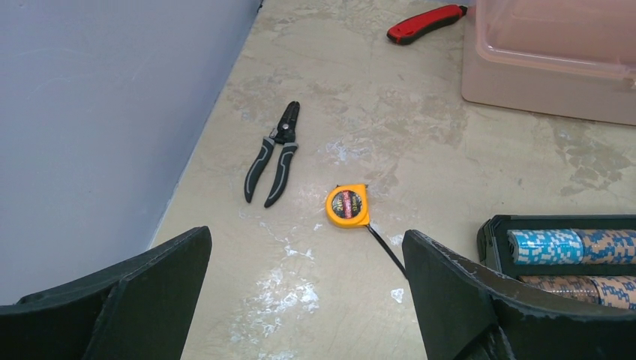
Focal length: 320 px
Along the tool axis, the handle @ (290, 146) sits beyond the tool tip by 278 mm.
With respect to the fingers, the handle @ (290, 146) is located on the left.
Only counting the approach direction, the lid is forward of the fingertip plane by 277 mm.
